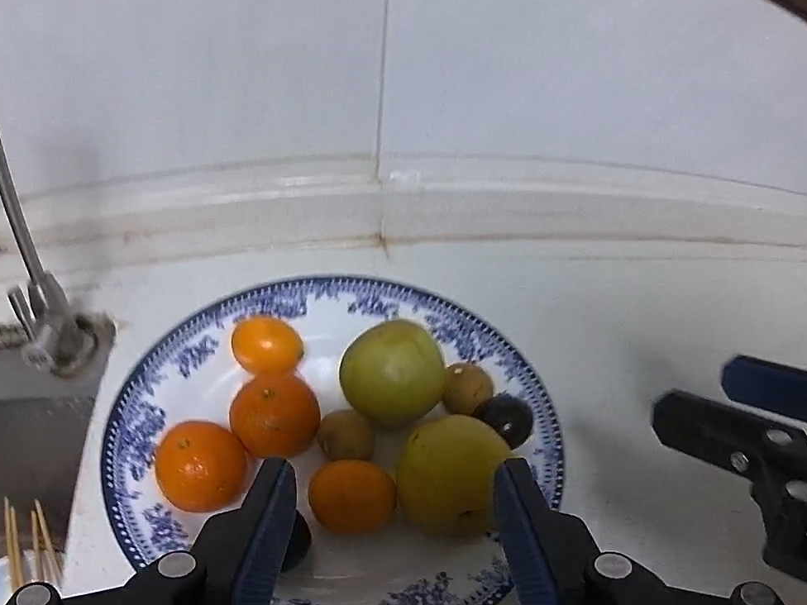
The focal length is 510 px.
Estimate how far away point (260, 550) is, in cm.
8.7
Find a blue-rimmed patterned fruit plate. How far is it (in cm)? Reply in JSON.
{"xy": [384, 594], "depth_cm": 17.8}
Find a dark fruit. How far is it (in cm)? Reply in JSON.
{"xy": [508, 415], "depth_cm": 21.9}
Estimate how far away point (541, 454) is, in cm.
22.5
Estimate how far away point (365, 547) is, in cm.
19.5
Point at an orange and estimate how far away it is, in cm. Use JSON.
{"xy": [200, 464], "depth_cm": 18.8}
